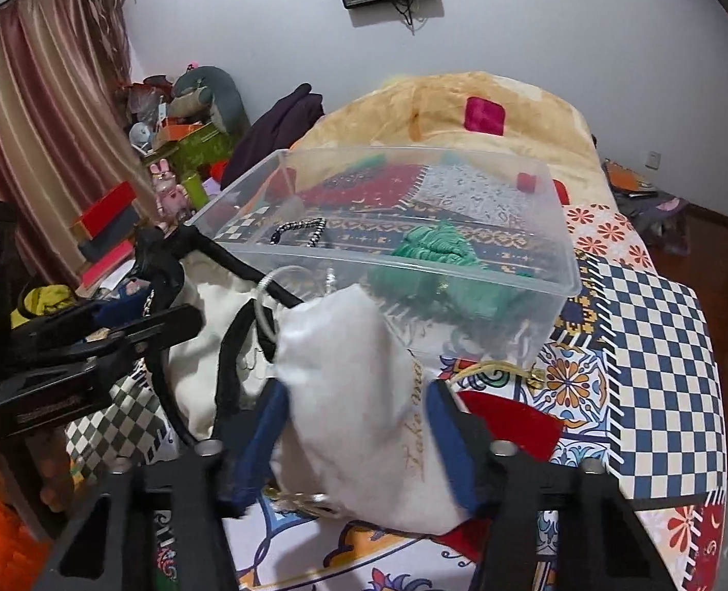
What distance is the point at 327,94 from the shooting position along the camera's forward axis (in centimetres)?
137.2

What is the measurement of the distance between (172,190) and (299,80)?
2.932 feet

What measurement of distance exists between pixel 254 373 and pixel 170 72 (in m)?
2.249

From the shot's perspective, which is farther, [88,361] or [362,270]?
[362,270]

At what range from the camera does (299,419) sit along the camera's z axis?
101 millimetres

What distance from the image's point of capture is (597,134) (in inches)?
40.94

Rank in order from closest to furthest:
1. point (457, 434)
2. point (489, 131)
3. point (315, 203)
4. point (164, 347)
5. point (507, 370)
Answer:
1. point (457, 434)
2. point (164, 347)
3. point (507, 370)
4. point (315, 203)
5. point (489, 131)

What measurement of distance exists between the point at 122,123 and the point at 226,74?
771 millimetres

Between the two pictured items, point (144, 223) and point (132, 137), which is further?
point (132, 137)

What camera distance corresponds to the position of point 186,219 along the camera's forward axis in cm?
93.9

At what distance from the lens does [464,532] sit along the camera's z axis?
0.106m

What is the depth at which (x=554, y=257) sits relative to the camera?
151 millimetres

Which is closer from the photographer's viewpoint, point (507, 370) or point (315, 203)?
point (507, 370)

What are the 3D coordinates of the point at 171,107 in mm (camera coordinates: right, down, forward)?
(-1108, -1122, 1368)

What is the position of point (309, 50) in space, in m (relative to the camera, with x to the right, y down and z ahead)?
(-0.253, -1.208, 1.198)

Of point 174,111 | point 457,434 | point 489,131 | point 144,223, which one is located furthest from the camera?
point 174,111

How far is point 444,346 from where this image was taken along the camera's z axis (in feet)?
0.585

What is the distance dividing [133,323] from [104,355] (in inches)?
0.96

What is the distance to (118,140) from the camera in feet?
4.134

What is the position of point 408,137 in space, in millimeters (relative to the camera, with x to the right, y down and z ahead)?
(95, -329, 598)

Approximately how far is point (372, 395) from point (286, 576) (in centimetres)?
11.2

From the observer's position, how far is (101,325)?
0.150 metres

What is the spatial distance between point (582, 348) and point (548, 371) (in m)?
0.038
